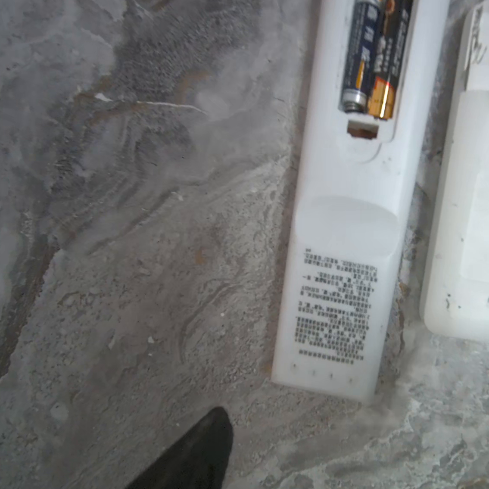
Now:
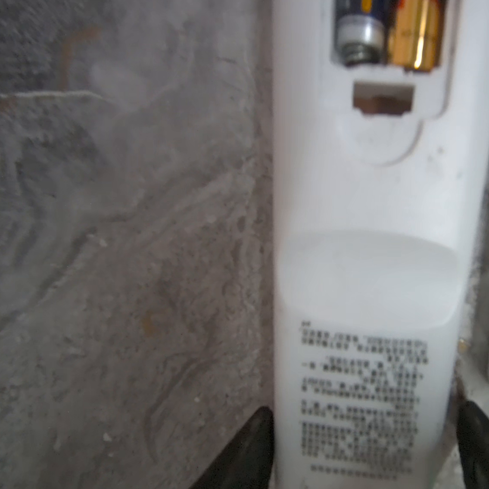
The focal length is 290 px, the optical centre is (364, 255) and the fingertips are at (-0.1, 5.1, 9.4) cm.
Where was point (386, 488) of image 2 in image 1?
[346, 370]
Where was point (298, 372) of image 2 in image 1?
[299, 282]
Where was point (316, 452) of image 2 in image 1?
[303, 339]
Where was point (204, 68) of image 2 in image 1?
[265, 101]
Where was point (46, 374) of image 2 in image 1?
[118, 287]
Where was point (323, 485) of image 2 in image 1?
[306, 364]
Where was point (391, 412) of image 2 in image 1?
[353, 313]
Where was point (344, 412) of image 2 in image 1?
[324, 311]
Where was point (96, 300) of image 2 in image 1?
[167, 236]
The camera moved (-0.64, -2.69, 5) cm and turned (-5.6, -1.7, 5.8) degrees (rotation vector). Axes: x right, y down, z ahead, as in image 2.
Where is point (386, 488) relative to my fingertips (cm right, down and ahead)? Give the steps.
In image 1: (346, 370)
Lens distortion: small
Without the rotation = (346, 370) rotated by (5.6, 1.7, -5.8) degrees = (365, 339)
Disparity in y = 339 - 488 = -149 px
Pixels from centre = 339 - 255 = 84 px
Depth = (focal length × move down - pixels from centre × move ahead) / disparity = (290 × (-2.69) - 84 × 5) / (-149) = (-780.1 - 420) / (-149) = -1200.1 / (-149) = 8.1 cm
Right of the camera ≈ 0.6 cm
Down from the camera ≈ 6.1 cm
From the fingertips = (right, down, depth) - fingertips = (0.6, 6.1, 8.1) - (-0.1, 5.1, 9.4) = (0.7, 1.0, -1.3) cm
Between the fingers? yes
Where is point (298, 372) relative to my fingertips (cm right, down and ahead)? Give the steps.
In image 1: (299, 282)
Lens distortion: small
Without the rotation = (299, 282) rotated by (5.6, 1.7, -5.8) degrees = (310, 259)
Disparity in y = 259 - 372 = -113 px
Pixels from centre = 259 - 255 = 4 px
Depth = (focal length × move down - pixels from centre × move ahead) / disparity = (290 × (-2.69) - 4 × 5) / (-113) = (-780.1 - 20) / (-113) = -800.1 / (-113) = 7.1 cm
Right of the camera ≈ -1.6 cm
Down from the camera ≈ 2.7 cm
From the fingertips = (right, down, depth) - fingertips = (-1.6, 2.7, 7.1) - (-0.1, 5.1, 9.4) = (-1.5, -2.4, -2.3) cm
Between the fingers? no
